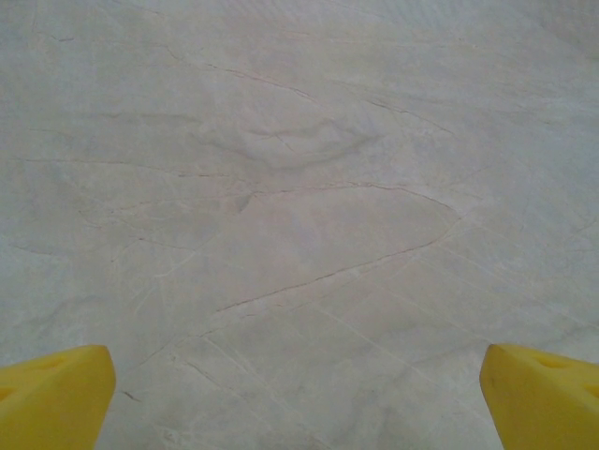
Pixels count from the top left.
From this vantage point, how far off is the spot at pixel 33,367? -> 7.7 cm, roughly.
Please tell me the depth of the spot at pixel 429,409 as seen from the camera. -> It's roughly 12.6 cm from the lens.
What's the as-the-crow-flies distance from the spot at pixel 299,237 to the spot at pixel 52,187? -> Around 11.8 cm.
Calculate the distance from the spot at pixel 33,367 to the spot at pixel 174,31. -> Roughly 23.7 cm.
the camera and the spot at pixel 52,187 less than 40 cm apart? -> yes
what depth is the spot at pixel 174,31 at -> About 24.8 cm.
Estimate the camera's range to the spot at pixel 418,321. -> It's 14.3 cm away.
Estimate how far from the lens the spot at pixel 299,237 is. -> Its depth is about 16.2 cm.
